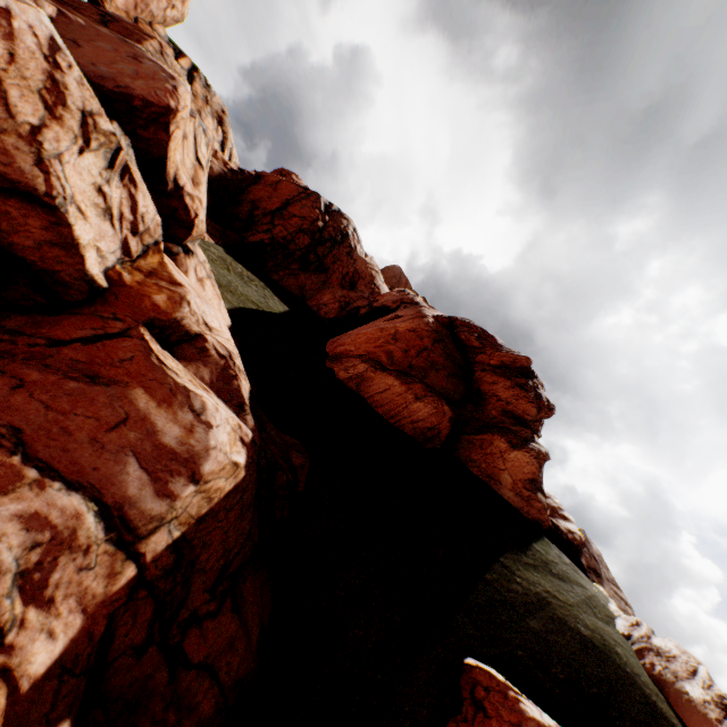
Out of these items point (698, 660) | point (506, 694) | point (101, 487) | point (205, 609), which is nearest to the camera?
point (101, 487)

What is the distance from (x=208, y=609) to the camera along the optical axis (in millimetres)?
7508

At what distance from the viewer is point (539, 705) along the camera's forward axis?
28.9 feet

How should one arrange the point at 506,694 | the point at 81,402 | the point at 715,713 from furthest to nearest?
the point at 715,713
the point at 506,694
the point at 81,402

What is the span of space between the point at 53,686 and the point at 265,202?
115 feet

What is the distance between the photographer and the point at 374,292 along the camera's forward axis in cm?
3303

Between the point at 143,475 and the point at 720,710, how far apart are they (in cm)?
1634

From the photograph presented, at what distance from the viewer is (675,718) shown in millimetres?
9586

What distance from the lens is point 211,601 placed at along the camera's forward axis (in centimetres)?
762

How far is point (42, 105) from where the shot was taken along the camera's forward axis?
7125 mm

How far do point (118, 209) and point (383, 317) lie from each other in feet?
57.8

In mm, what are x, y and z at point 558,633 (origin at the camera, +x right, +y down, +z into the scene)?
(5652, 7828, 10547)

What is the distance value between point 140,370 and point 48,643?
4.70 meters

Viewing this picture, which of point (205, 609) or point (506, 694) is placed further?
point (506, 694)

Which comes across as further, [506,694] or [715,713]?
[715,713]

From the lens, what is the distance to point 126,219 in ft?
30.8

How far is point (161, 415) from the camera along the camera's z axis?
7.64 meters

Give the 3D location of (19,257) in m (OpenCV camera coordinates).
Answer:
(-6.92, -2.14, 7.32)

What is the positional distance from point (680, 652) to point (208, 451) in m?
16.0

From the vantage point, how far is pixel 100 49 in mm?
9969

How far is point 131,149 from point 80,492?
9.05m

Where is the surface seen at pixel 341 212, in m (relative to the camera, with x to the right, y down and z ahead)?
(-2.33, -15.80, 38.16)

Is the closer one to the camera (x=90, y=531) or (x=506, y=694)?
(x=90, y=531)
